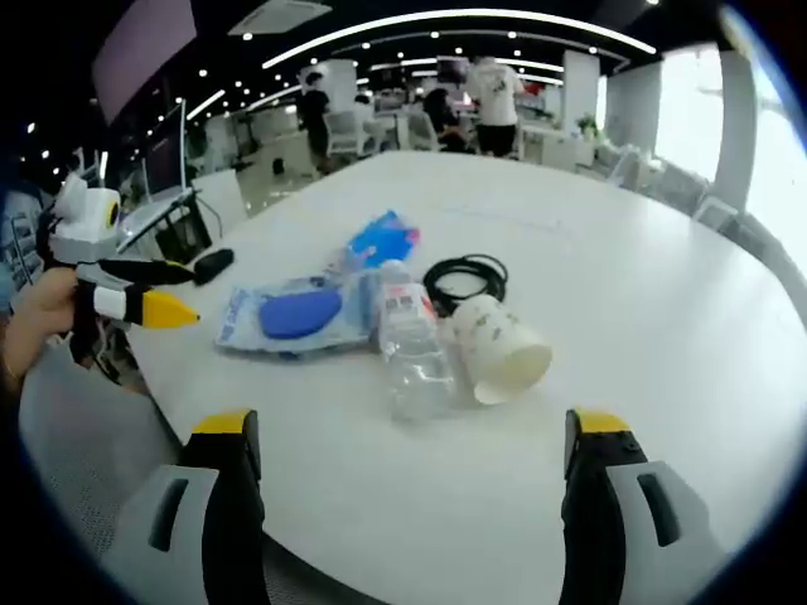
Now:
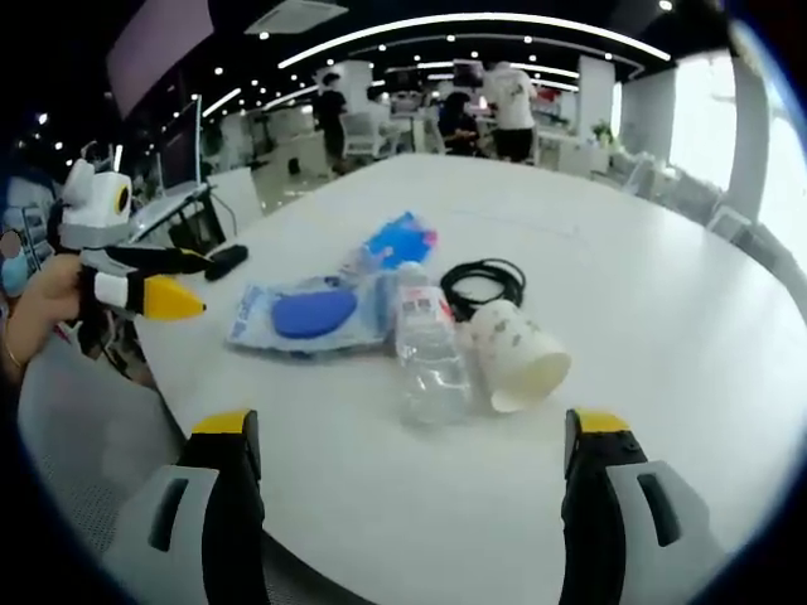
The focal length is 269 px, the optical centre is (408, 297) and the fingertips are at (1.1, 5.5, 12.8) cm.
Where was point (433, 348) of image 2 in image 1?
[415, 344]
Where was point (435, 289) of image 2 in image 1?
[417, 286]
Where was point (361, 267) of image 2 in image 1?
[345, 267]
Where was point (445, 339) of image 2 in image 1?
[427, 335]
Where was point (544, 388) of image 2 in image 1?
[525, 380]
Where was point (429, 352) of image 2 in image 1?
[412, 347]
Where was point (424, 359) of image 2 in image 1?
[407, 355]
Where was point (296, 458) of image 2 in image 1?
[289, 456]
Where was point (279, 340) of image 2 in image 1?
[267, 342]
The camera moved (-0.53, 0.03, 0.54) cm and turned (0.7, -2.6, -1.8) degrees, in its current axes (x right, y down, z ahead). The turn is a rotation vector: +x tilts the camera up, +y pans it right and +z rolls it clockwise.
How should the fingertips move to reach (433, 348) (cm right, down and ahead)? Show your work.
Match in image 1: (415, 344)
Lens distortion: small
Corrected for the turn = (415, 344) rotated by (-0.7, 2.6, 1.8) degrees = (426, 348)
Shift in x = 426 - 433 = -7 px, too small to triangulate
Depth: about 20.2 cm
Right of the camera = (x - centre x) * depth / focal length = (433 - 408) * 20.2 / 269 = 1.9 cm
Down from the camera = (y - centre y) * depth / focal length = (348 - 297) * 20.2 / 269 = 3.8 cm
From the fingertips = (right, down, depth) - fingertips = (1.9, 3.8, 20.2) - (1.1, 5.5, 12.8) = (0.8, -1.7, 7.4) cm
Between the fingers? no
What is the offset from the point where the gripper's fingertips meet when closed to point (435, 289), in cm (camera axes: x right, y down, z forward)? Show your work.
Match in image 1: (417, 286)
Lens distortion: small
Corrected for the turn = (417, 286) rotated by (-0.7, 2.6, 1.8) degrees = (430, 290)
Shift in x = 430 - 435 = -5 px, too small to triangulate
Depth: about 24.9 cm
Right of the camera = (x - centre x) * depth / focal length = (435 - 408) * 24.9 / 269 = 2.5 cm
Down from the camera = (y - centre y) * depth / focal length = (289 - 297) * 24.9 / 269 = -0.7 cm
From the fingertips = (right, down, depth) - fingertips = (2.5, -0.7, 24.9) - (1.1, 5.5, 12.8) = (1.4, -6.2, 12.1) cm
Between the fingers? no
